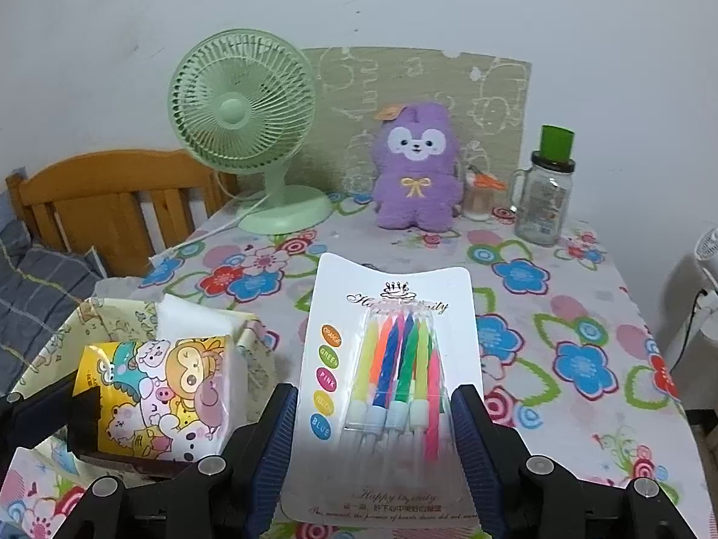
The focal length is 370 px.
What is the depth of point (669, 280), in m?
0.682
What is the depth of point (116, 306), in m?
0.282
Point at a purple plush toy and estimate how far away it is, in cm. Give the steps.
Position in the image: (416, 148)
Endpoints: (377, 168), (454, 166)
Size in pixels = sqrt((454 - 377)^2 + (168 - 166)^2) = 77 px
Physical size: about 12.2 cm
Distance = focal length * physical size / size in pixels = 370 * 12.2 / 77 = 58.6 cm
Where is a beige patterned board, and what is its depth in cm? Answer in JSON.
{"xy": [484, 90], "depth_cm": 55.1}
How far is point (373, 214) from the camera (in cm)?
63.0
